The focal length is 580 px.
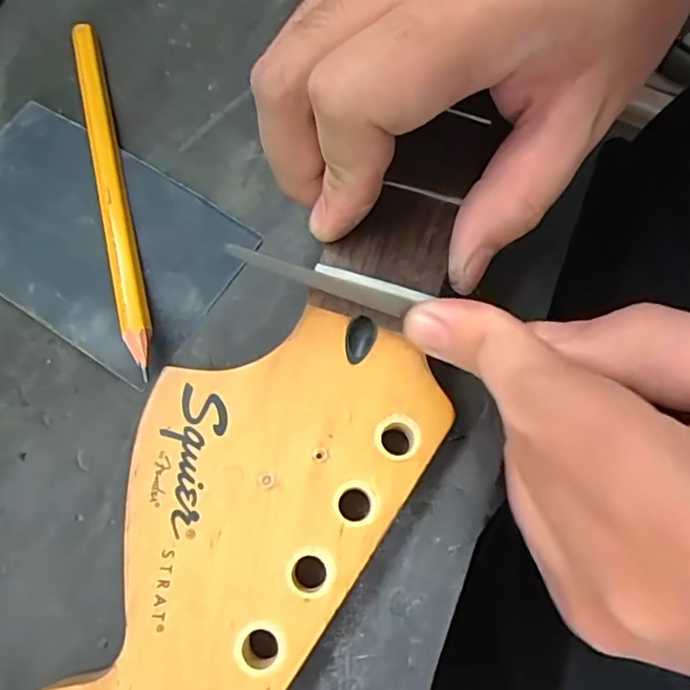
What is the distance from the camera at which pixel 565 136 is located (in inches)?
6.93

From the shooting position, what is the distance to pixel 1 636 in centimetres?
17.7

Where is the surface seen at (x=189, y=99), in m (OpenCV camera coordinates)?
(-0.063, -0.100, 0.235)

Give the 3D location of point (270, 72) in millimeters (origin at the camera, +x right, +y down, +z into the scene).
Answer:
(-21, -76, 161)

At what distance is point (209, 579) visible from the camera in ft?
0.551

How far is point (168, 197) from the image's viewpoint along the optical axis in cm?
21.7

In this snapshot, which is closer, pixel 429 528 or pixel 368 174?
pixel 368 174

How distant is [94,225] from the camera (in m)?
0.211

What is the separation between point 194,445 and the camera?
7.06 inches

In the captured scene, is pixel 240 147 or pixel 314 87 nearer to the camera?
pixel 314 87

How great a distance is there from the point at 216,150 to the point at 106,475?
0.424 feet

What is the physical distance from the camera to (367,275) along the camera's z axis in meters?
0.180

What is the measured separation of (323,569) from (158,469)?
5.8 cm

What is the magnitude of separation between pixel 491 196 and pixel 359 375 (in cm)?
6.9

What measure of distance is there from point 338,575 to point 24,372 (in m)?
0.129

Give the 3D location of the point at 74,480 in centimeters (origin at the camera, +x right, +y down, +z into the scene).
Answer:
(-8.9, 4.5, 19.1)

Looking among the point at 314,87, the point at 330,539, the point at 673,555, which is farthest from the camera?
the point at 330,539

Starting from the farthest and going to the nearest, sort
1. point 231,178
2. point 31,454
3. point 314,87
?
point 231,178
point 31,454
point 314,87

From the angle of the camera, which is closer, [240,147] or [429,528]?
[429,528]

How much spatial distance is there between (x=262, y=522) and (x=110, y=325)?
0.286 ft

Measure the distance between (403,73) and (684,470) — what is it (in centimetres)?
11.2

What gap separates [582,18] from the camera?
14.9cm

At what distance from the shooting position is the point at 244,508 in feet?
0.571
